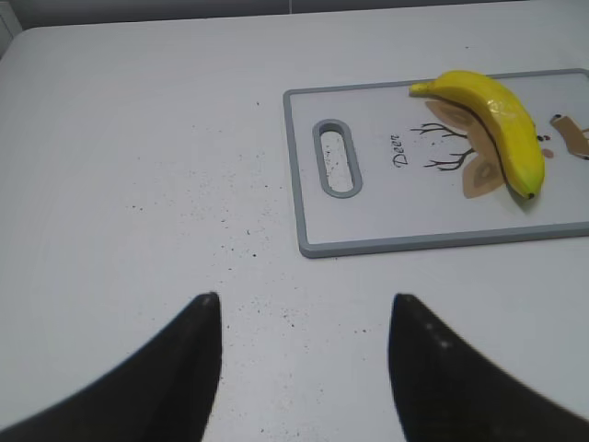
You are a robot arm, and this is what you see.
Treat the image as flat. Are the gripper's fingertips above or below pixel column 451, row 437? Above.
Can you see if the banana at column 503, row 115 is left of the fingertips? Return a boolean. False
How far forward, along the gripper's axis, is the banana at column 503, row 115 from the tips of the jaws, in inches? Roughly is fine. Approx. 14 in.
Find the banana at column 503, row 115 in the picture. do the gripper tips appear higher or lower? Lower.
